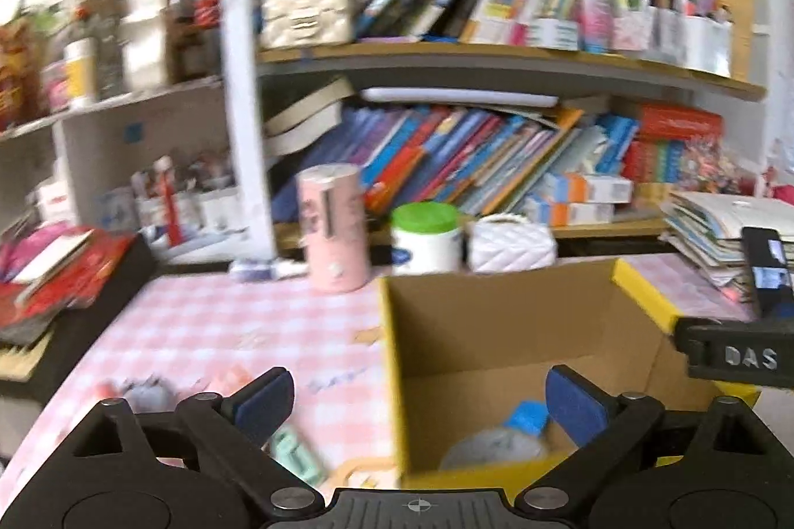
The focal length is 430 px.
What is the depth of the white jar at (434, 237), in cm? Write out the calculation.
True span ≈ 9.3 cm
Edge pixels: (392, 239), (462, 236)
Span in the image = sqrt((462 - 392)^2 + (239 - 236)^2) = 70 px
Depth = focal length * true span / span in the image = 430 * 9.3 / 70 = 57.1 cm
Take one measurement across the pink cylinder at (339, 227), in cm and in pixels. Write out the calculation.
True span ≈ 8.6 cm
Edge pixels: (302, 231), (365, 225)
Span in the image = sqrt((365 - 302)^2 + (231 - 225)^2) = 63 px
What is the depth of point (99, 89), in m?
0.587
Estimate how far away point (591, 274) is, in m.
0.404
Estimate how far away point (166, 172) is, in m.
0.566
